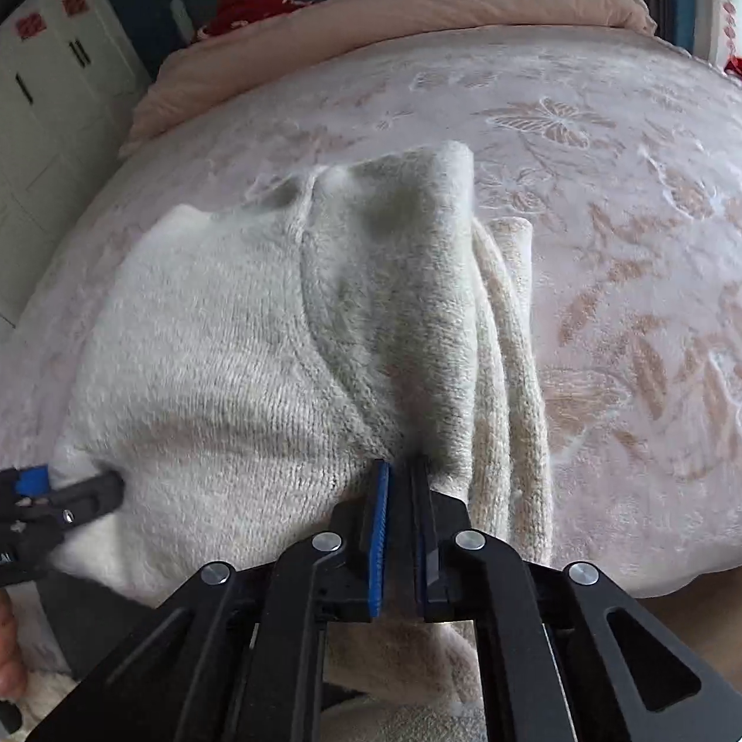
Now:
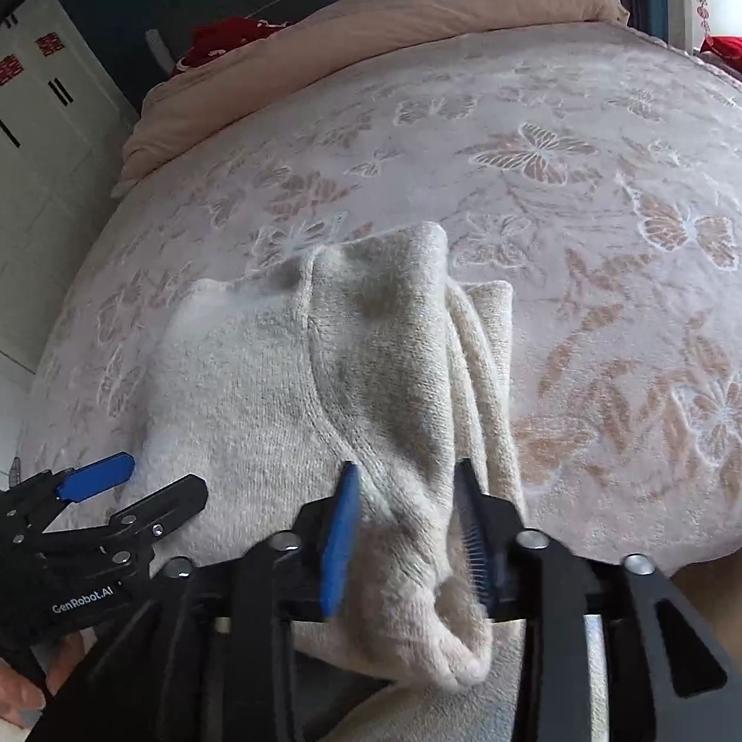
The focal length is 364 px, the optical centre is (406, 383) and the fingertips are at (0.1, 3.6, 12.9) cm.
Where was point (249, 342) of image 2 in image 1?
[228, 256]
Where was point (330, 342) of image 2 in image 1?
[328, 257]
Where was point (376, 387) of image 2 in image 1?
[384, 308]
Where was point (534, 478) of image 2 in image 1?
[554, 443]
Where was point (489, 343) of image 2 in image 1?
[510, 276]
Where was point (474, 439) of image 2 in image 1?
[496, 386]
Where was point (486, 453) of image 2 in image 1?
[509, 405]
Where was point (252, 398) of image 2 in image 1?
[219, 318]
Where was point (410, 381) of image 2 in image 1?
[432, 298]
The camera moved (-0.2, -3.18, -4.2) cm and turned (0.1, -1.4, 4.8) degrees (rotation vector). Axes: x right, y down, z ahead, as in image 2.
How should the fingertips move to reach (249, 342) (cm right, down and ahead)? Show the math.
Same point in image 1: (228, 256)
Lens distortion: too large to triangulate
Estimated depth ≈ 19.6 cm
Right of the camera ≈ -9.1 cm
Down from the camera ≈ -2.4 cm
Offset = (right, down, depth) - fingertips = (-9.1, -2.4, 19.6) - (0.1, 3.6, 12.9) = (-9.2, -6.0, 6.7) cm
If I closed now, would that point be between the fingertips? no
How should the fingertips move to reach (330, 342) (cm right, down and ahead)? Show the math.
Same point in image 1: (328, 257)
Lens distortion: too large to triangulate
Estimated depth ≈ 18.3 cm
Right of the camera = (x - centre x) × depth / focal length = (330 - 406) × 18.3 / 364 = -3.8 cm
Down from the camera = (y - centre y) × depth / focal length = (342 - 383) × 18.3 / 364 = -2.1 cm
Offset = (right, down, depth) - fingertips = (-3.8, -2.1, 18.3) - (0.1, 3.6, 12.9) = (-3.9, -5.7, 5.4) cm
If I closed now, would that point be between the fingertips? no
